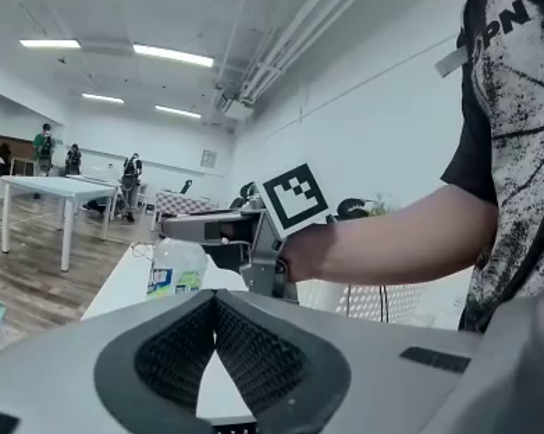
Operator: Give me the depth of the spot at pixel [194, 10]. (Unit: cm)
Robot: 209
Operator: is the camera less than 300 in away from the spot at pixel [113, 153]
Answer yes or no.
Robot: Yes
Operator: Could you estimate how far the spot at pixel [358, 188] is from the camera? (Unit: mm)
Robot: 1747
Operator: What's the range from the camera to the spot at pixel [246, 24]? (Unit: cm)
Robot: 244
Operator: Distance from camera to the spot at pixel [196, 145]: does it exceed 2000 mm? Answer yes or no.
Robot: Yes
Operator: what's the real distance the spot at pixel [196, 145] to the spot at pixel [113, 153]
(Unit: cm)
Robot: 247
